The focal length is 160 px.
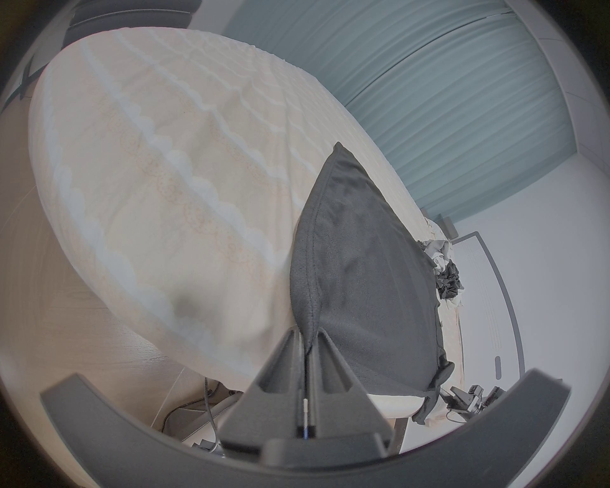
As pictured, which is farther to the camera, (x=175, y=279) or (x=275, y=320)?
(x=275, y=320)

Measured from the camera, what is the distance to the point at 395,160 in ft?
4.56

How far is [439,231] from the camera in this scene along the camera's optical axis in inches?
47.46

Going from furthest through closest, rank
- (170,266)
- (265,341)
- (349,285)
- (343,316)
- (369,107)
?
1. (369,107)
2. (349,285)
3. (343,316)
4. (265,341)
5. (170,266)

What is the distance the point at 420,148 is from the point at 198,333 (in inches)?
74.14

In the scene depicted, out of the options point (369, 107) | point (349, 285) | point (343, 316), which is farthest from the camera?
point (369, 107)

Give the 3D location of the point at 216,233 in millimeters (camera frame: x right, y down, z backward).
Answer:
(-59, -7, -103)

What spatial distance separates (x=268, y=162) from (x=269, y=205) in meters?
0.06

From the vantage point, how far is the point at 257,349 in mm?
94

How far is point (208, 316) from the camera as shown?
0.08m

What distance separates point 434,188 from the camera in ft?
4.66

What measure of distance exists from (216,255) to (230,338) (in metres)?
0.05

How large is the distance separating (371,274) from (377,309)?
0.04 m

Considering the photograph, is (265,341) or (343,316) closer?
(265,341)

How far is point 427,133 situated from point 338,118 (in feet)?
4.05

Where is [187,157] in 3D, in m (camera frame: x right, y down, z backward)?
(-0.090, -0.067, -0.102)

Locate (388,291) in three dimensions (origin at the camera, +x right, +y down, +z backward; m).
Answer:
(0.120, 0.067, -0.215)

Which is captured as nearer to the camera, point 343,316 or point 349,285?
point 343,316

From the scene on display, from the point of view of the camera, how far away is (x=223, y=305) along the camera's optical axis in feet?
0.30

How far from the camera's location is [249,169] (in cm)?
14.4

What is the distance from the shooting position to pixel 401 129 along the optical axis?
1.18m

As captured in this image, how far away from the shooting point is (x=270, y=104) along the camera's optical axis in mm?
225

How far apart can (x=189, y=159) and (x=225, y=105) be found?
4.47 inches
